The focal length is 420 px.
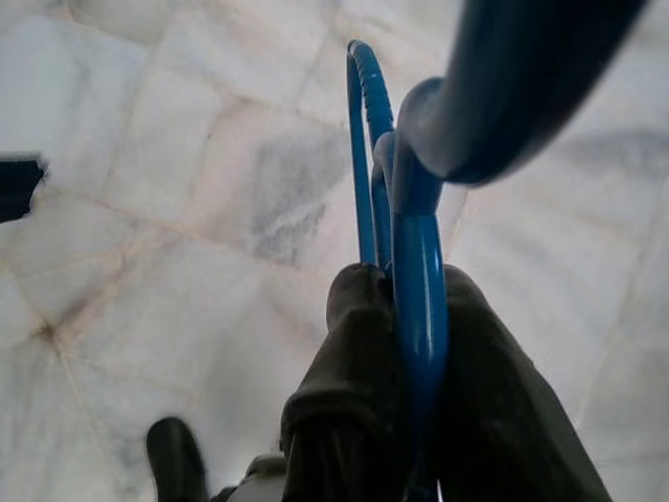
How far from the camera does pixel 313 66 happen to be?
731 mm

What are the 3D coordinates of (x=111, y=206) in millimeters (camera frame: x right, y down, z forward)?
(-369, -66, 694)

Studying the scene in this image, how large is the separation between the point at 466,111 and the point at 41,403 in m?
0.787

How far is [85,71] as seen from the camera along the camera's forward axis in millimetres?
750

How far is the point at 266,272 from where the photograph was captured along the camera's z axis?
66.4 centimetres

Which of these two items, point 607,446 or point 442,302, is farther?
point 607,446

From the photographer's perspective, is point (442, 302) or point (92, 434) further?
point (92, 434)

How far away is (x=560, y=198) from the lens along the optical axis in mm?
688

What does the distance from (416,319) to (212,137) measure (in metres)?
0.710

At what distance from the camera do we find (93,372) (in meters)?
0.644

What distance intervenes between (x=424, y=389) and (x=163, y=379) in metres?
0.662

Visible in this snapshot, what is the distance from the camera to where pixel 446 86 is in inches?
2.43

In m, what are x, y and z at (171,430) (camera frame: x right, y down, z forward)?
(-0.237, 0.268, 0.613)

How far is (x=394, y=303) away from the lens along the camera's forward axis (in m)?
0.067

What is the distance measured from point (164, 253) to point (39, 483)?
1.238 ft

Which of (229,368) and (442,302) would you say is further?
(229,368)

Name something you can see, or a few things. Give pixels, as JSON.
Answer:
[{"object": "blue hanger", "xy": [418, 261]}]

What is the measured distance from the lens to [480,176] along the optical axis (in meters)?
0.064
